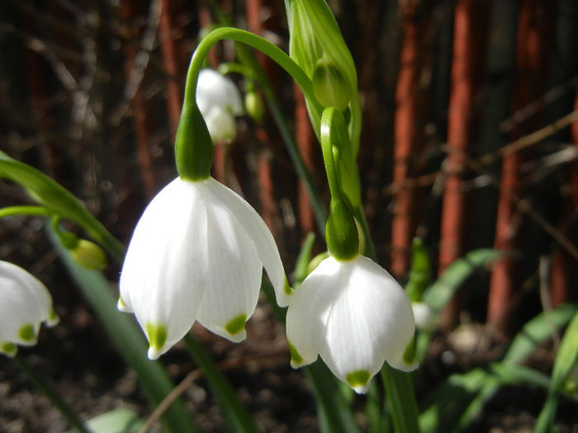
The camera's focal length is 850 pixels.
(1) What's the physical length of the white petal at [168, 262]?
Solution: Around 1.9 cm, longest side.
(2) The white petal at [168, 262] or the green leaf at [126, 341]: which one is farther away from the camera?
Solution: Probably the green leaf.
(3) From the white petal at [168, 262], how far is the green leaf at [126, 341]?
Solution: 7.1 cm
